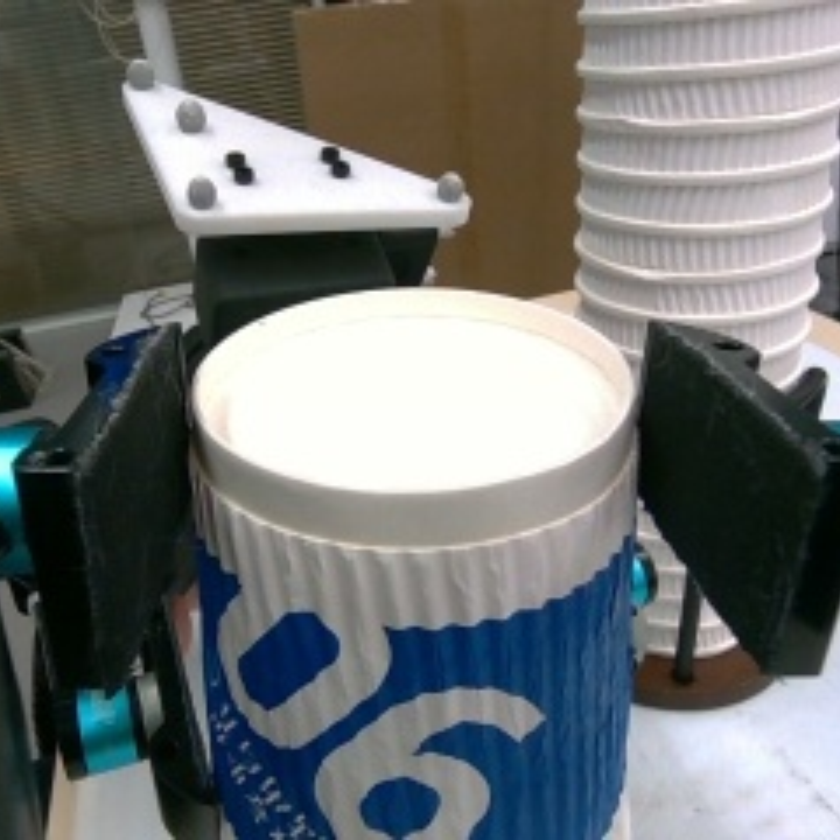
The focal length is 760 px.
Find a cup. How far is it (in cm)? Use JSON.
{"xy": [418, 614], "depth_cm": 8.3}
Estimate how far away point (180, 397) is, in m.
0.10
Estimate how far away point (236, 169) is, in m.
0.16
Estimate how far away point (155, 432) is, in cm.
9.3
